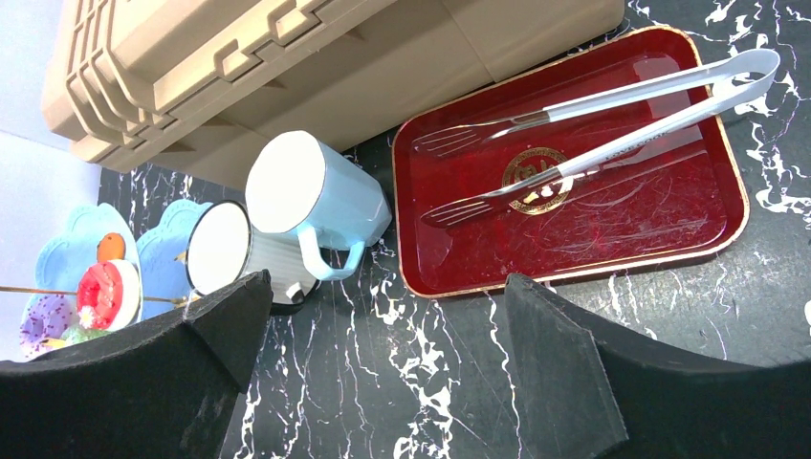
Prompt: How wide is the mug at column 314, row 198, for grasping purposes in centimeters? Digits only.
Response: 7.4

Prompt: Next: overall length of the mug at column 314, row 198. Measure in centimeters. Digits only.
Response: 11.5

Prompt: How far does the camera sit from the mug at column 314, row 198 in centimeters? Digits only.
Response: 29.4

Prompt: How far into the scene is the red tray, counting from the camera in centimeters? Digits only.
Response: 28.0

